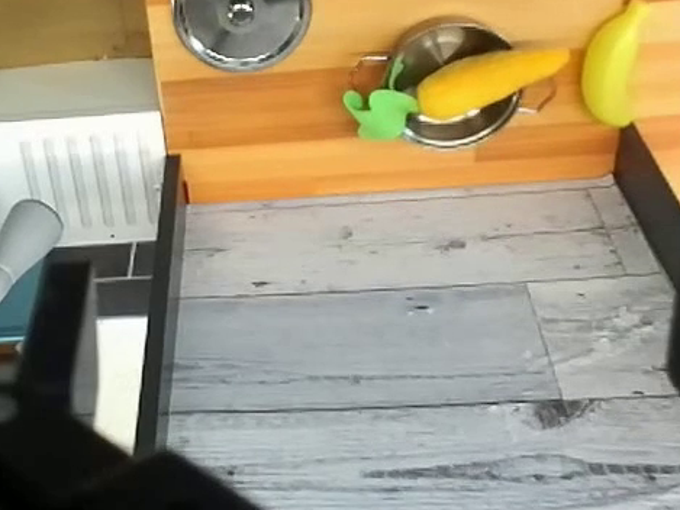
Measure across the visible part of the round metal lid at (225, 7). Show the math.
Actual span ~ 9.7 cm
Edge pixels: (173, 7), (309, 7)
Span in the image = 309 - 173 = 136 px
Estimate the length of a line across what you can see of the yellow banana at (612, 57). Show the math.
Actual span ~ 7.8 cm
Edge pixels: (604, 122), (618, 14)
Span in the image = sqrt((618 - 604)**2 + (122 - 14)**2) = 109 px
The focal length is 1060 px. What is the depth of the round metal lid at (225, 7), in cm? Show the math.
Depth = focal length * actual span / span in the image = 1060 * 9.7 / 136 = 75.6 cm
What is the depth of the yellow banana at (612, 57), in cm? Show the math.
Depth = focal length * actual span / span in the image = 1060 * 7.8 / 109 = 75.9 cm
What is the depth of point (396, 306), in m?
0.71
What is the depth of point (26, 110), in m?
0.87
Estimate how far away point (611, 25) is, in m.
0.75
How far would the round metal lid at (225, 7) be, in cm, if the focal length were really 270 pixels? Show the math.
Depth = focal length * actual span / span in the image = 270 * 9.7 / 136 = 19.3 cm
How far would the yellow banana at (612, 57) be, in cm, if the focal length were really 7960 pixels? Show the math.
Depth = focal length * actual span / span in the image = 7960 * 7.8 / 109 = 569.6 cm
